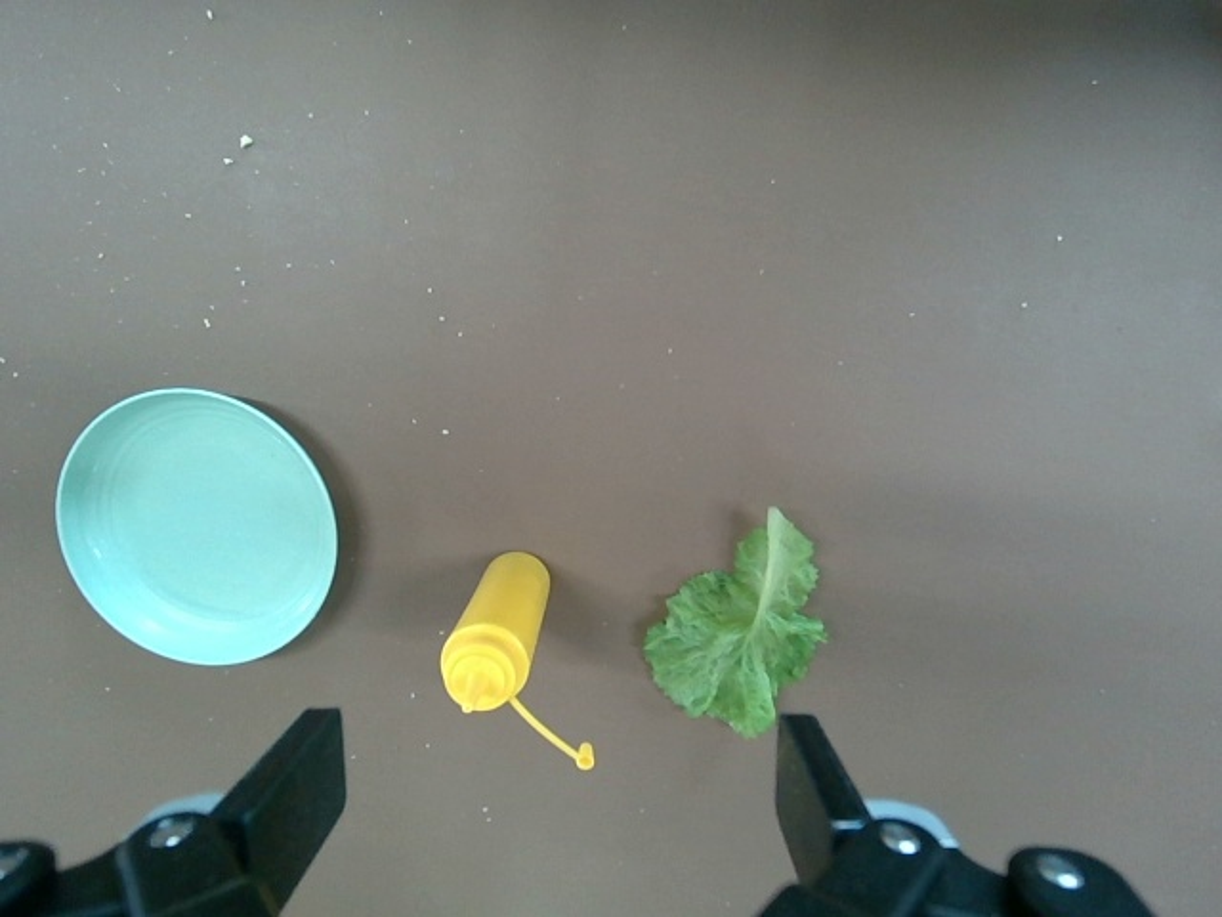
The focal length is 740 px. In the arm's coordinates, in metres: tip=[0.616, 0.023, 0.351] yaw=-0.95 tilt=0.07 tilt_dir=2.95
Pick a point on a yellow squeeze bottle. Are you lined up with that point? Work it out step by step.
Yellow squeeze bottle: pixel (489, 648)
Going straight down, the gripper lands at: (619, 467)
Offset right in the picture ~ -0.063 m
Offset up in the picture ~ -0.069 m
Picture right, in the arm's axes = (cos(yaw), sin(yaw)) = (cos(-0.95), sin(-0.95)) = (0.582, -0.813)
Picture up, in the arm's axes = (-sin(yaw), cos(yaw)) = (0.813, 0.582)
Move = offset right * picture right + offset up * picture up = -0.063 * (0.582, -0.813) + (-0.069) * (0.813, 0.582) = (-0.093, 0.011) m
New position = tip + move = (0.616, 0.023) + (-0.093, 0.011) = (0.523, 0.034) m
Distance to move = sqrt((-0.093)**2 + 0.011**2) = 0.094 m
Lined up (within 0.02 m)? 0.094 >= 0.02, so no
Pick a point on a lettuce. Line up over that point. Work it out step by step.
Lettuce: pixel (736, 639)
Going straight down, the gripper lands at: (619, 467)
Offset right in the picture ~ 0.079 m
Offset up in the picture ~ -0.118 m
Picture right, in the arm's axes = (cos(yaw), sin(yaw)) = (cos(-0.95), sin(-0.95)) = (0.582, -0.813)
Picture up, in the arm's axes = (-sin(yaw), cos(yaw)) = (0.813, 0.582)
Move = offset right * picture right + offset up * picture up = 0.079 * (0.582, -0.813) + (-0.118) * (0.813, 0.582) = (-0.050, -0.133) m
New position = tip + move = (0.616, 0.023) + (-0.050, -0.133) = (0.566, -0.110) m
Distance to move = sqrt((-0.050)**2 + (-0.133)**2) = 0.142 m
Lined up before moving (within 0.02 m)? 0.142 >= 0.02, so no
